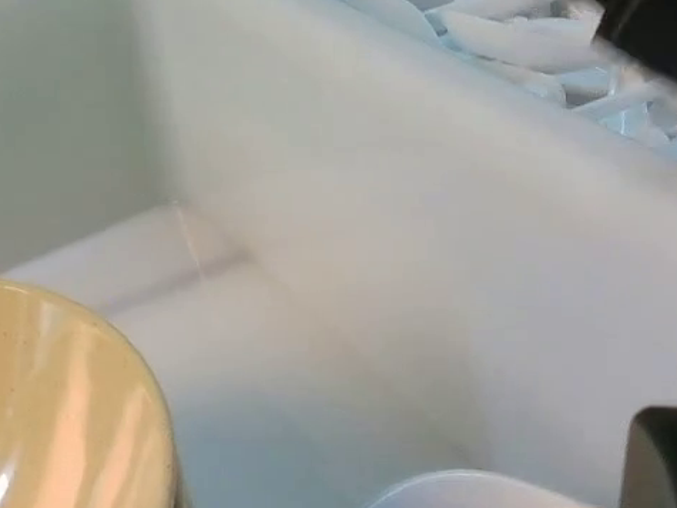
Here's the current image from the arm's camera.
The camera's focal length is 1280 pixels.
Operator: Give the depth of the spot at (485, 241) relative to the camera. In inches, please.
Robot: Around 16.8 inches.
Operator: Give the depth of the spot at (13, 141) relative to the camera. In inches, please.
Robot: Around 25.0 inches.
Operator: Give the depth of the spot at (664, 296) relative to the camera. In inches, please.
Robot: Around 14.0 inches.
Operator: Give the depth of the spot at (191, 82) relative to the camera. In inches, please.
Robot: Around 24.5 inches.
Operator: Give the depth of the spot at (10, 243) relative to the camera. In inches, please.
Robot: Around 25.9 inches.
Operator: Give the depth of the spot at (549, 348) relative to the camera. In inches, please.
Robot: Around 16.4 inches.
